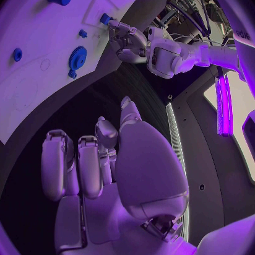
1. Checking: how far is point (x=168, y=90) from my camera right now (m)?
approximately 2.675 metres
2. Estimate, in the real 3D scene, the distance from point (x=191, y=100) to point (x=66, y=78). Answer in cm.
approximately 290.6 centimetres
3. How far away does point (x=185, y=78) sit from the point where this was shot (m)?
approximately 2.341 metres
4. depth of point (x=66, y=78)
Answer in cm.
approximately 19.7 centimetres
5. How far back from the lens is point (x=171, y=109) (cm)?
approximately 260.7 centimetres
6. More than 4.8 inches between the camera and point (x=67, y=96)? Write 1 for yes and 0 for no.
1
